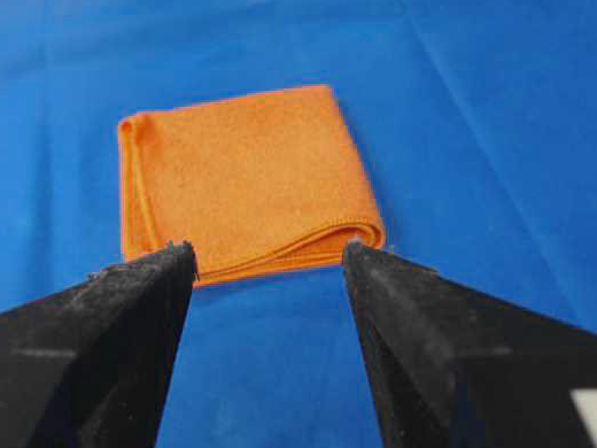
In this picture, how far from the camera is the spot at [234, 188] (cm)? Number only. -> 44.8
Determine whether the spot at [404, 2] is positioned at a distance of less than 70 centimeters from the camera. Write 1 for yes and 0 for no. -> 1
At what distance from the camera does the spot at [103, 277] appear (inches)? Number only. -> 4.8
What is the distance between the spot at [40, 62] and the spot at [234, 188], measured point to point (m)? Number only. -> 0.232
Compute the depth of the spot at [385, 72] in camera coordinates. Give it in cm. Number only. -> 53.6
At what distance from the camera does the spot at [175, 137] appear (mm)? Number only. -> 482
